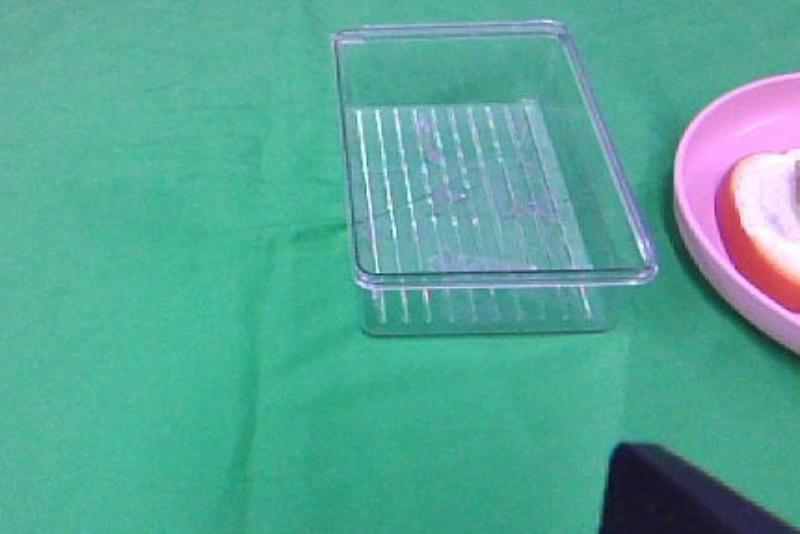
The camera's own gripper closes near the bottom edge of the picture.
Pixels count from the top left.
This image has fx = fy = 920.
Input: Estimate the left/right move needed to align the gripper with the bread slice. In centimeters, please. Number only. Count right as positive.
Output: 24.9
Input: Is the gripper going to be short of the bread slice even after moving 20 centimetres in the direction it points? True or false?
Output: true
